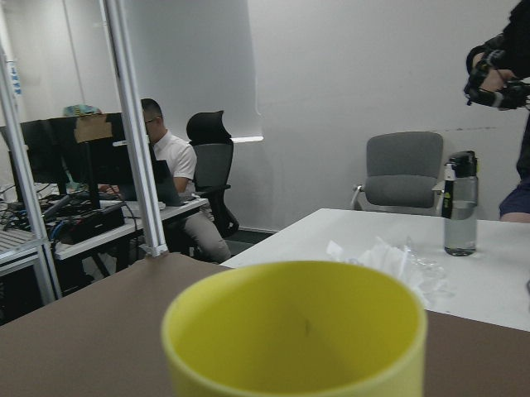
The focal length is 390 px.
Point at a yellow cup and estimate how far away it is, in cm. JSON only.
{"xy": [311, 328], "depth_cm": 13.0}
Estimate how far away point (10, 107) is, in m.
1.127
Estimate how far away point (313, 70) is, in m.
2.550
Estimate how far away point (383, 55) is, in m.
2.275
